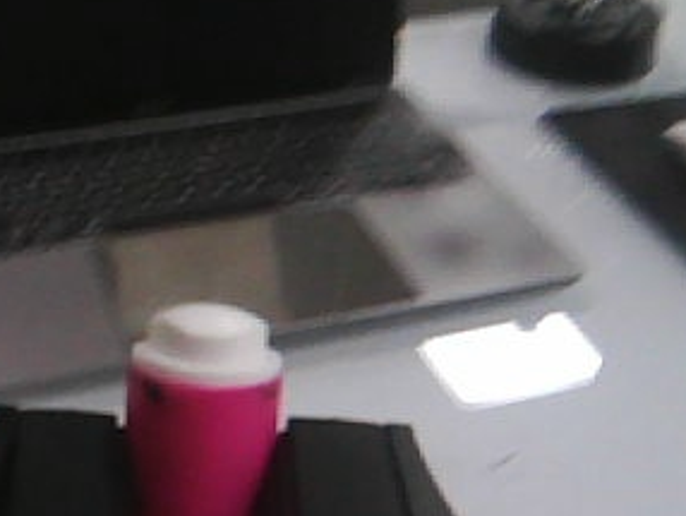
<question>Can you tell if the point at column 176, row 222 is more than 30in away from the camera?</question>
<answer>no</answer>
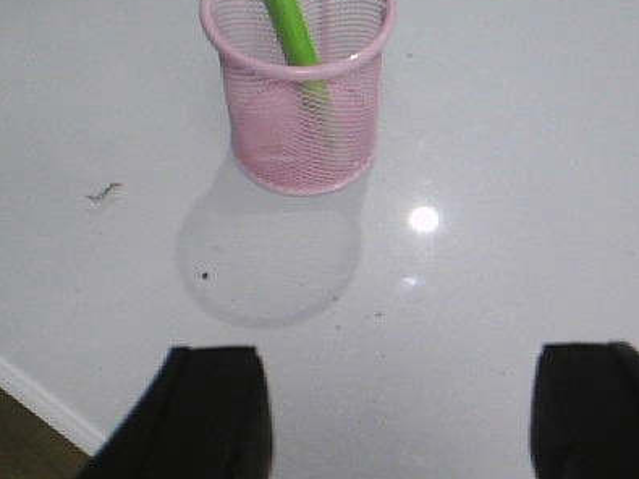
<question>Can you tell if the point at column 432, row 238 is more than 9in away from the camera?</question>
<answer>yes</answer>
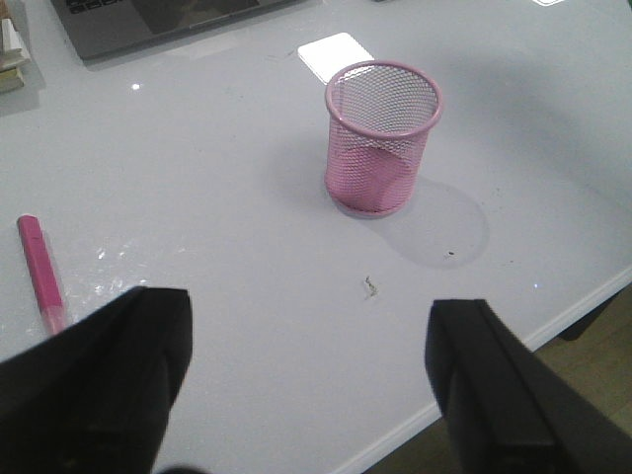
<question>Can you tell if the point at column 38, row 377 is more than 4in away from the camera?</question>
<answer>no</answer>
